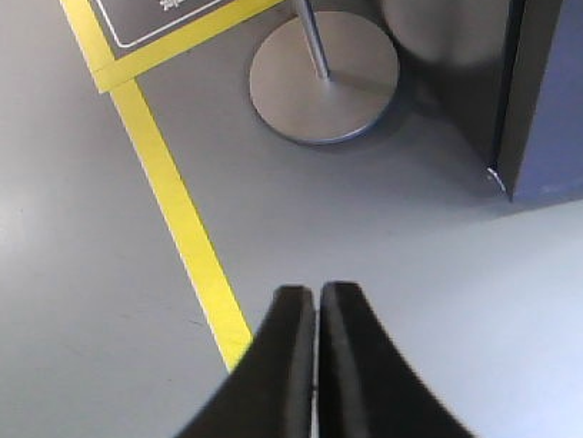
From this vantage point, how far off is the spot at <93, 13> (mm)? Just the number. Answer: 1399
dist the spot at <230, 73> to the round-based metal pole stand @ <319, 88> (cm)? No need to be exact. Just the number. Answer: 19
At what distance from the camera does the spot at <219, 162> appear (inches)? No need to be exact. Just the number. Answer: 48
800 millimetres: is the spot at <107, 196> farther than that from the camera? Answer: yes
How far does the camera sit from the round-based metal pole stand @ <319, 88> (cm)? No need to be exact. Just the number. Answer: 120
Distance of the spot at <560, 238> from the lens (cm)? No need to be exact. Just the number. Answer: 107
